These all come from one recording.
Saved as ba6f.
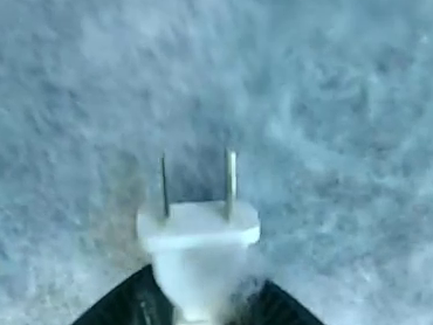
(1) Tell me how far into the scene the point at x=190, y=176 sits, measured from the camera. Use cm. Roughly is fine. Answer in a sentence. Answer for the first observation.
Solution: The camera's distance to the point at x=190, y=176 comes out to 12 centimetres.
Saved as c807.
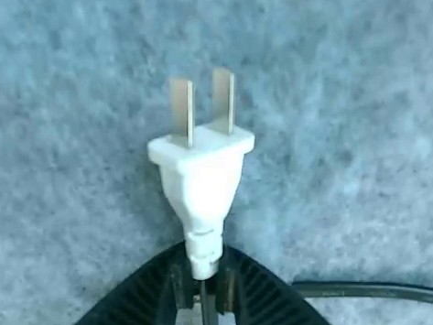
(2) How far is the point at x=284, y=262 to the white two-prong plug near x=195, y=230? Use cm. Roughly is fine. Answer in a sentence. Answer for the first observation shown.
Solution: The segment joining the point at x=284, y=262 and the white two-prong plug near x=195, y=230 has a length of 3 centimetres.
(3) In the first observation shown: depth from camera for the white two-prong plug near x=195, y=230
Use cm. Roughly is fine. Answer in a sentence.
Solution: The depth of the white two-prong plug near x=195, y=230 is 10 centimetres.
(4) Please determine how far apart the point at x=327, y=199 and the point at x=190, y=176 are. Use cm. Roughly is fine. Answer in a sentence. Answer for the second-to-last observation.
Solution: The estimated distance from the point at x=190, y=176 to the point at x=327, y=199 is 3 centimetres.
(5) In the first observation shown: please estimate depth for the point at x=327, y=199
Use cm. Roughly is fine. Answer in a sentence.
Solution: Relative to the camera, the point at x=327, y=199 sits at a depth of 12 centimetres.
